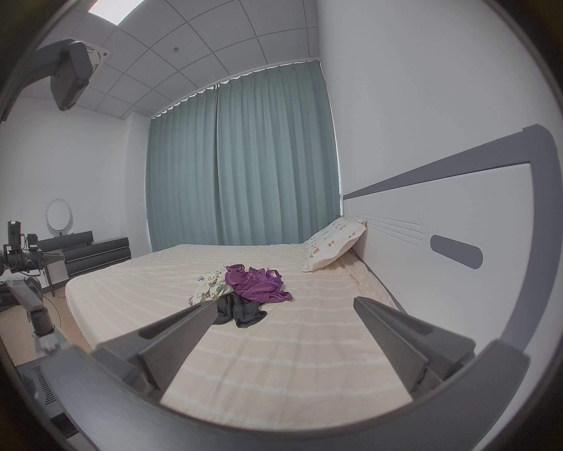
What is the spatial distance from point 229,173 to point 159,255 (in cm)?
130.8

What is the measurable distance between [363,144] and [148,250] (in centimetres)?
355.2

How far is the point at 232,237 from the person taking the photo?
2.026 metres

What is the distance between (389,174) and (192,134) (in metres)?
2.648

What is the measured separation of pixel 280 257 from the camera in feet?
3.724

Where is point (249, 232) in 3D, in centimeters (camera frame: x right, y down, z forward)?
(-41.4, 8.8, 196.8)

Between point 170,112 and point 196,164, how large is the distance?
143.8 cm

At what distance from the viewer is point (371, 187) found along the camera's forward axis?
2.258 feet

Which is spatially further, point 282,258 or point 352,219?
point 282,258

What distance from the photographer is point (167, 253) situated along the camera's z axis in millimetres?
1356

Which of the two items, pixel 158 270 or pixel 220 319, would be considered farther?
pixel 158 270

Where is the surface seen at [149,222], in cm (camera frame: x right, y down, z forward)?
(-253.6, -5.7, 236.3)

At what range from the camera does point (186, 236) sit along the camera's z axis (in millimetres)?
2210

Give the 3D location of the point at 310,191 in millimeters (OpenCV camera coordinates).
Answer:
(347, -408, 1771)

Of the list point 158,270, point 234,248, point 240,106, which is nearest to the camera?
point 158,270

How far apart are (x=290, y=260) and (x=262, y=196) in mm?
1079

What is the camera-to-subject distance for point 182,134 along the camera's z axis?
2010mm

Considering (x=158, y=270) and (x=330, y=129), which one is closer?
(x=158, y=270)

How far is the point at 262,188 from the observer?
6.114 ft

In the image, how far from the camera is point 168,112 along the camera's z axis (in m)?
2.033

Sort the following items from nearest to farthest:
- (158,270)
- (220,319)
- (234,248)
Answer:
1. (220,319)
2. (158,270)
3. (234,248)

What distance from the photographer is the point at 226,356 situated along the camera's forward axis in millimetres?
311

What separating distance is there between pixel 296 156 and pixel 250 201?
79.4cm
